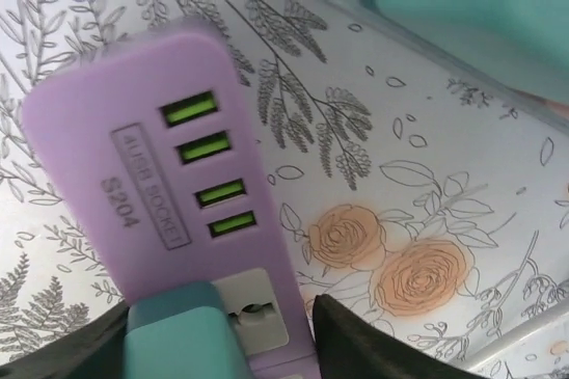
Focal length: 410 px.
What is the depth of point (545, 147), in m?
0.137
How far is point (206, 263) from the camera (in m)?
0.108
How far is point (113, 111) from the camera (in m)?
0.086
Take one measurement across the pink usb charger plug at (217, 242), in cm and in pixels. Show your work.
Actual size: about 4.6 cm
Endpoints: (113, 279), (278, 222)
Size in pixels = sqrt((278 - 113)^2 + (279 - 222)^2) = 175 px
